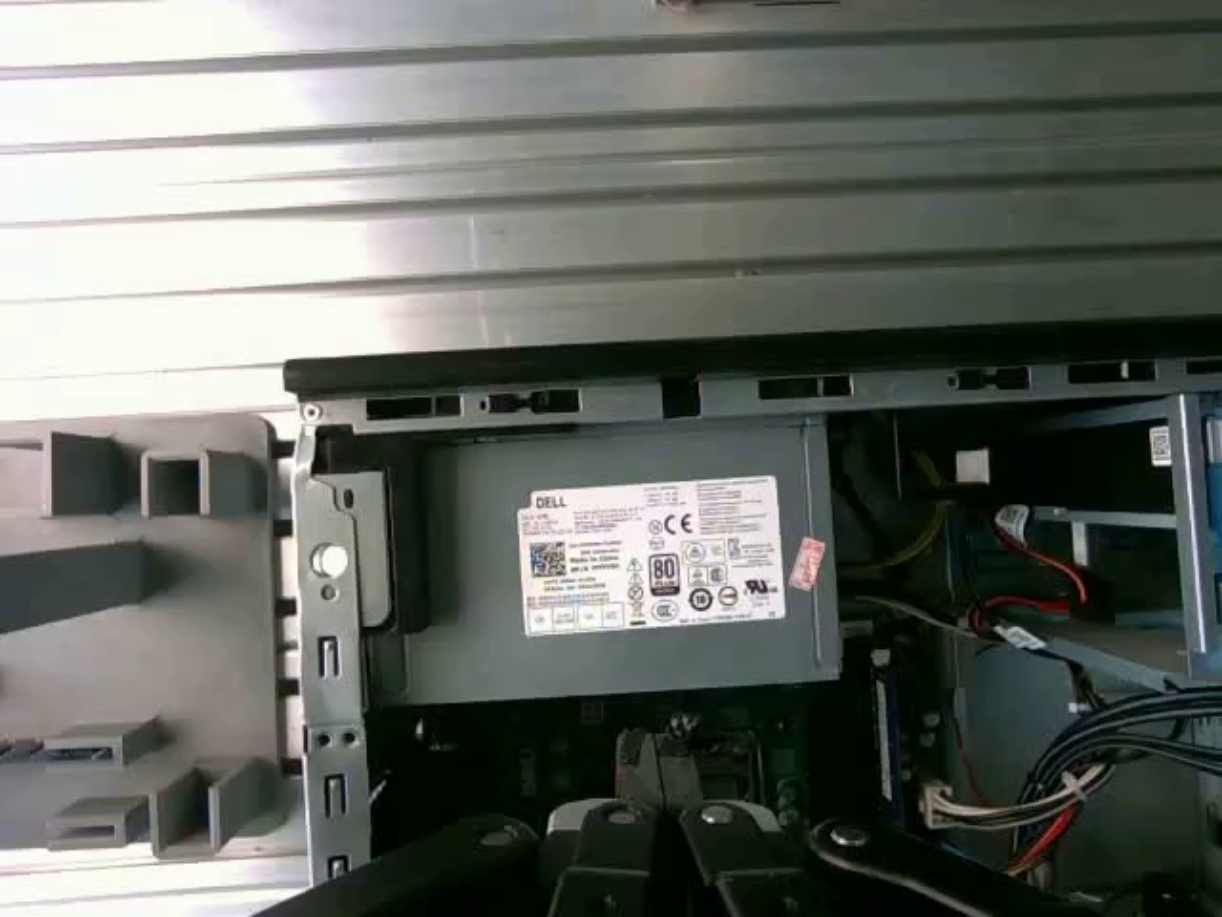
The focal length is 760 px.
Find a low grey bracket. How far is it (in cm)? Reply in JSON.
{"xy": [58, 583], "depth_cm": 31.1}
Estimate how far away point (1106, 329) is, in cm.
21.9
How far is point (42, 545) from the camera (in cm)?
36.8
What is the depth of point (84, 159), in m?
0.381
